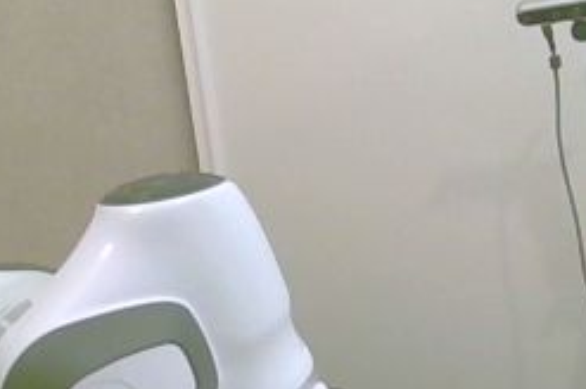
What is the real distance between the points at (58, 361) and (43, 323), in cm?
2.4
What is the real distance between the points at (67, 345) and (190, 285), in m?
0.070
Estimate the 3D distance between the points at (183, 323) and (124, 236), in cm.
5.3
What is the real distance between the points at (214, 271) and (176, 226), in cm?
3.0
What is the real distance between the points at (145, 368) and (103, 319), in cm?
3.1
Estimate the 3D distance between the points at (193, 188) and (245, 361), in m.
0.095
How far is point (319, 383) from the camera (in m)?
0.527
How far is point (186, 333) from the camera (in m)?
0.459
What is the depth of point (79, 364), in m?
0.434
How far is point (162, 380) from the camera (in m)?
0.453
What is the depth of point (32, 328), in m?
0.449
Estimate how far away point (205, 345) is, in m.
0.471
